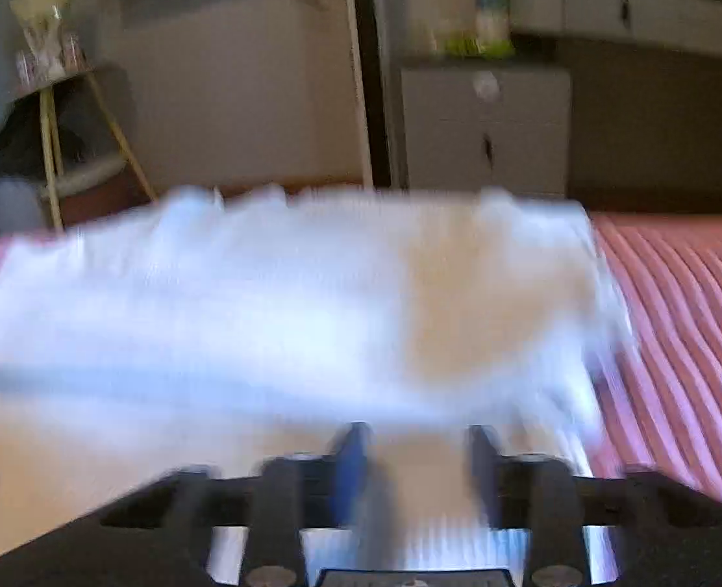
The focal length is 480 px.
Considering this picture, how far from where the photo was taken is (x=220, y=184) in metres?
1.86

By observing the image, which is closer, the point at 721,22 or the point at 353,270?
the point at 353,270

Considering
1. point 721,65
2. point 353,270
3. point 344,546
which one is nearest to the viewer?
point 344,546

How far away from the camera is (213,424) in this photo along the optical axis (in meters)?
0.18

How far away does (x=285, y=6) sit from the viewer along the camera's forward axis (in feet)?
4.69

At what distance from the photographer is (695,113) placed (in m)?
1.22

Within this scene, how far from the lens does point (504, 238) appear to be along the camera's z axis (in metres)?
0.23

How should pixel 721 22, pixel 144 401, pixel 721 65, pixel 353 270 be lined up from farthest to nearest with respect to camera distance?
pixel 721 65 → pixel 721 22 → pixel 353 270 → pixel 144 401

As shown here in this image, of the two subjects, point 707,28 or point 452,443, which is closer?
point 452,443

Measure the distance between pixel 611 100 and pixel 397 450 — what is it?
1.51 m

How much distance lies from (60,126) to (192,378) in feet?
6.67

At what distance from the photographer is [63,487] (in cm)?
16.1

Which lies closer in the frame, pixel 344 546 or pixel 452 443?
pixel 344 546

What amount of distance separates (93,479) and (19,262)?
0.22 meters

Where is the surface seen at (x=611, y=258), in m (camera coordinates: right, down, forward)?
(0.136, -0.021, 0.240)

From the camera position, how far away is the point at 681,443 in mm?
135

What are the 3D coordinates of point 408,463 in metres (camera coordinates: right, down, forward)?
(0.015, 0.057, 0.155)

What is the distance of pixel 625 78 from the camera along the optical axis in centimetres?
122.9

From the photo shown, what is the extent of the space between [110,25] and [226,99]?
639 mm

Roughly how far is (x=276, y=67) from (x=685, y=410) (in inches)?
66.59

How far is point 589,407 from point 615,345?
1.55 inches

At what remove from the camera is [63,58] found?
1.34 m

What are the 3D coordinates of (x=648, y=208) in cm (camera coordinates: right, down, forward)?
(96.5, -30.5, 142.7)
